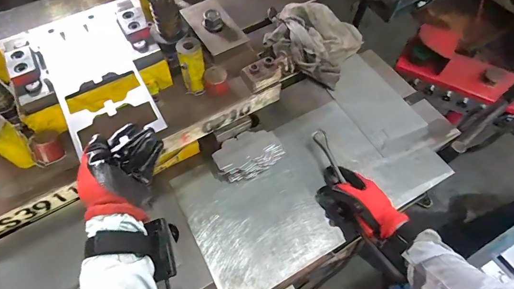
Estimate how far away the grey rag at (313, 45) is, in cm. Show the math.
Opposite edges: (269, 9), (346, 59)
True span ≈ 22.2 cm
Span in the image = √((346 − 269)² + (59 − 9)²) = 92 px
Focal length ≈ 320 px
Distance = focal length × true span ÷ span in the image = 320 × 22.2 ÷ 92 = 77.2 cm
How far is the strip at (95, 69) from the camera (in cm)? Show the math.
Opposite edges: (113, 13), (156, 131)
True span ≈ 19.4 cm
Span in the image = √((156 − 113)² + (131 − 13)²) = 126 px
Distance = focal length × true span ÷ span in the image = 320 × 19.4 ÷ 126 = 49.3 cm
